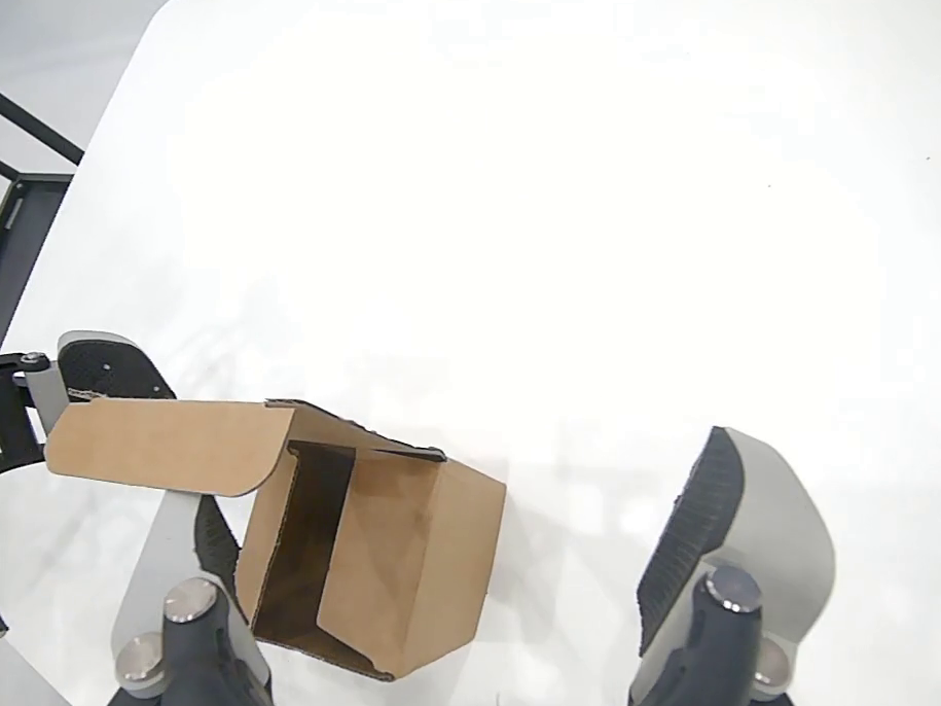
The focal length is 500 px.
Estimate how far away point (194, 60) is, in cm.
41.2
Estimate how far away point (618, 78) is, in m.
0.277
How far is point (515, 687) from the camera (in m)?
0.231
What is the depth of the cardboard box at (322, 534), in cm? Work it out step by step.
Physical size ≈ 17.4 cm
Endpoints: (50, 438), (485, 592)
Apparent size = √((485 − 50)² + (592 − 438)²) = 461 px
Distance = focal length × physical size / apparent size = 500 × 17.4 / 461 = 18.9 cm
